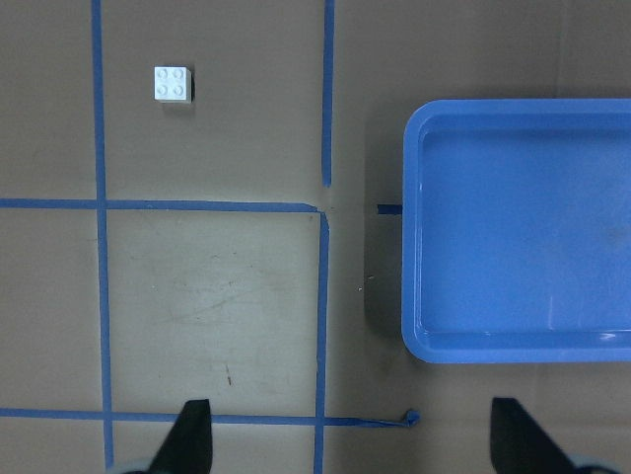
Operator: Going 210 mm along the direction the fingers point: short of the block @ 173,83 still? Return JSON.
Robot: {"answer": true}
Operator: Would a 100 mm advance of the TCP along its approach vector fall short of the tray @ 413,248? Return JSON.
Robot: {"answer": true}
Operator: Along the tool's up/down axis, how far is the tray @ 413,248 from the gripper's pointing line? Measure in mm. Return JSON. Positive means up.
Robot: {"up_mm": 13}
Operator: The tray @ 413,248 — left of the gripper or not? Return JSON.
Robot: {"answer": false}
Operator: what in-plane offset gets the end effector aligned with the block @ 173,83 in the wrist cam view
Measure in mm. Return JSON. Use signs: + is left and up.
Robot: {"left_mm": 163, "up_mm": 180}
